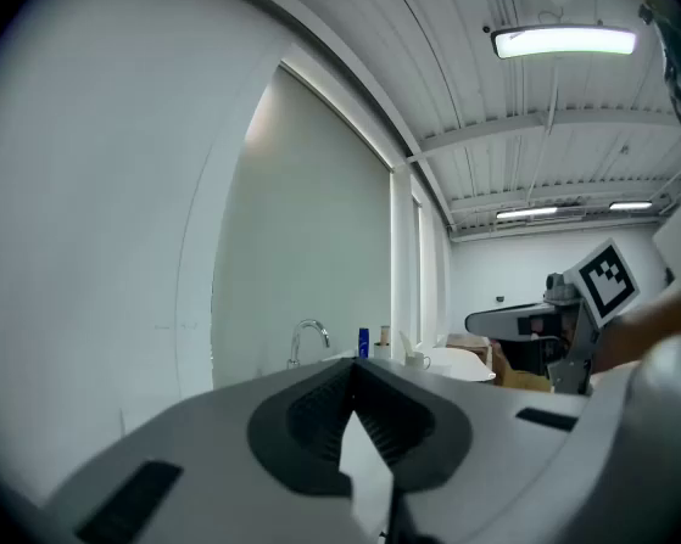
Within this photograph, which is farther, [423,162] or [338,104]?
[423,162]

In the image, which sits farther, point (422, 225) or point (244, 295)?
point (422, 225)

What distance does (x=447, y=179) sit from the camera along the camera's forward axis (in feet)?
8.31

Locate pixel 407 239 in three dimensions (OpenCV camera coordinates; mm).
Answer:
(655, -325, 1715)

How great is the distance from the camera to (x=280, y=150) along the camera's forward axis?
79.2cm

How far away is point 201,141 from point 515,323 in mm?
759

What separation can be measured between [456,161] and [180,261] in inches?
121.10

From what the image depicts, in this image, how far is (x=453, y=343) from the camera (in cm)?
186.0

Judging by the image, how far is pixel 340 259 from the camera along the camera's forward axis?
1.11 m

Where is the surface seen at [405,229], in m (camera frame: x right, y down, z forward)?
(0.642, -0.428, 1.741)

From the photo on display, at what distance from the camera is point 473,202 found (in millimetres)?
2881

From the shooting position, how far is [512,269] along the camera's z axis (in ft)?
11.18

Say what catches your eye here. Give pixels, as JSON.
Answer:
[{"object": "cup", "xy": [418, 358]}]

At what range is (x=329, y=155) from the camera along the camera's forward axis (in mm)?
1089

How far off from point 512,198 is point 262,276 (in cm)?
400.7

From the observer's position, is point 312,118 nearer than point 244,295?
No

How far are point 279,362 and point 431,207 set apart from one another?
3052 millimetres

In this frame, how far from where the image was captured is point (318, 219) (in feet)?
3.22
